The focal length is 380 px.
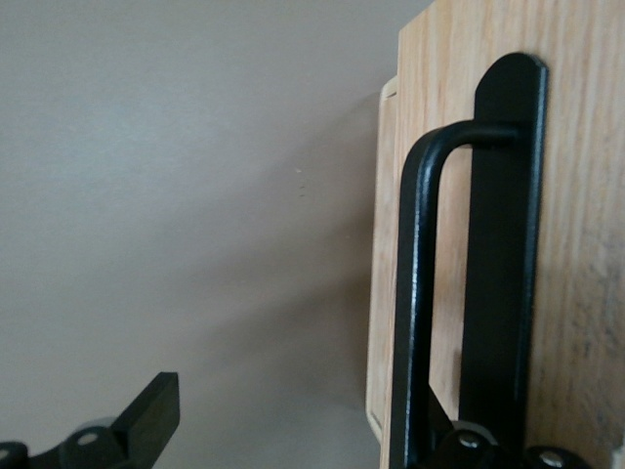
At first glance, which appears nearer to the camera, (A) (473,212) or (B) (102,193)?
(A) (473,212)

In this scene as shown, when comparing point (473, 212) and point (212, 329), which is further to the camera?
point (212, 329)

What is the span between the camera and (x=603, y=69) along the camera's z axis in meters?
0.10

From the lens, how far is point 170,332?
34.1 centimetres

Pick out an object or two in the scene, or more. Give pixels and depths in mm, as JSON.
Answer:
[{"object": "handle bar", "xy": [416, 293], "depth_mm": 107}]

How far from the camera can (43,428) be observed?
1.071ft

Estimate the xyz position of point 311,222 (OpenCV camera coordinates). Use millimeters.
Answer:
(-4, -16, 356)

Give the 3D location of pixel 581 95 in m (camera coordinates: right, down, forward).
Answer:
(0.072, -0.039, 0.102)

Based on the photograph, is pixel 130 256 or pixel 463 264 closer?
pixel 463 264

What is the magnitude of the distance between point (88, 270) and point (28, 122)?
0.12 meters

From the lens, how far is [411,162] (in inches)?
4.34

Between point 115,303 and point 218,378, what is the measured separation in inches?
4.54

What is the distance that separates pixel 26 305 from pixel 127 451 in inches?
10.85

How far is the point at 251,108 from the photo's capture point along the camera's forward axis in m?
0.33

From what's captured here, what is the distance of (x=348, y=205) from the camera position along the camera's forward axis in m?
0.36

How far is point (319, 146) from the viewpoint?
34.9 cm

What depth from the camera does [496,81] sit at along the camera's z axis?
12.6cm

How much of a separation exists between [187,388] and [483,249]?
31.4 cm
